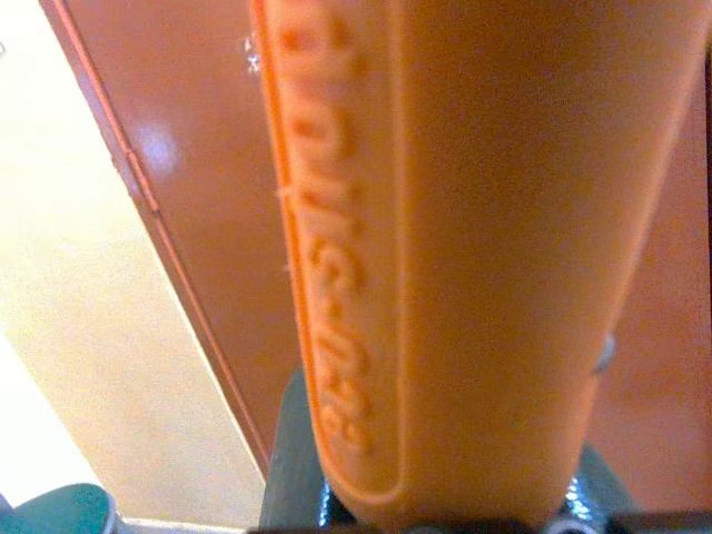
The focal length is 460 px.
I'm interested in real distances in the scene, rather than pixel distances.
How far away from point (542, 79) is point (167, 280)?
86.9 centimetres

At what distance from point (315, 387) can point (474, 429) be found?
2.4cm

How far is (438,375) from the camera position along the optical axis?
0.057m

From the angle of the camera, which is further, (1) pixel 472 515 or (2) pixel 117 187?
(2) pixel 117 187

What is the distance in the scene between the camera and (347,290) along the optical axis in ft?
0.187

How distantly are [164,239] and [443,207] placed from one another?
80.2 cm

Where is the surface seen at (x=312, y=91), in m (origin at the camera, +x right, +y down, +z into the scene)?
(-0.005, -0.019, 0.049)

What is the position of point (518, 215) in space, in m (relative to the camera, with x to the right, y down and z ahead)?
(0.017, -0.005, 0.047)

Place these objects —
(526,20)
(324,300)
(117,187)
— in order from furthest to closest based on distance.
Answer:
1. (117,187)
2. (324,300)
3. (526,20)

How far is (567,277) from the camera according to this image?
51 millimetres

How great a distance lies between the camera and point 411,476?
65 mm

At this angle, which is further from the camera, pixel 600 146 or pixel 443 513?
pixel 443 513

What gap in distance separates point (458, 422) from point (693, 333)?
0.650 metres

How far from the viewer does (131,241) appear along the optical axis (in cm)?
81.1

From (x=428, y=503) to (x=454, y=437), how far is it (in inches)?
0.52

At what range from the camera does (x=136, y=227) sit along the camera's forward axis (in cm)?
79.9

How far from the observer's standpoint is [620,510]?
6.2 cm

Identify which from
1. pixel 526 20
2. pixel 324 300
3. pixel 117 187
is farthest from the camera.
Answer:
pixel 117 187

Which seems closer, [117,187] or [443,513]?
[443,513]

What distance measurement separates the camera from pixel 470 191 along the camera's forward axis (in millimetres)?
47

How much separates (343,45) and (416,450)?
0.052 metres

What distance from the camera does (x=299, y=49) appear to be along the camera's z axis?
0.047 metres

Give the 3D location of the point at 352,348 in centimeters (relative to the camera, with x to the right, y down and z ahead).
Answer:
(-0.1, 1.1, 6.0)
